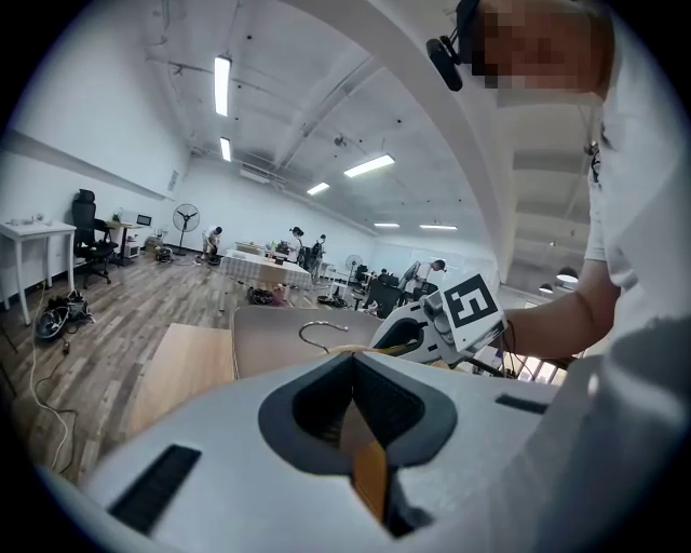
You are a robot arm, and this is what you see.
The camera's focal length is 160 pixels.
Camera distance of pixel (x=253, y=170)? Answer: Somewhere near 399.9 cm.
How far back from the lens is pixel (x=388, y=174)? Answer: The depth is 377.3 cm.
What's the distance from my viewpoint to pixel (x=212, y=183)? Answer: The camera is 368.5 cm from pixel (x=212, y=183).
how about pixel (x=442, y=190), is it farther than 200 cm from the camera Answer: Yes.
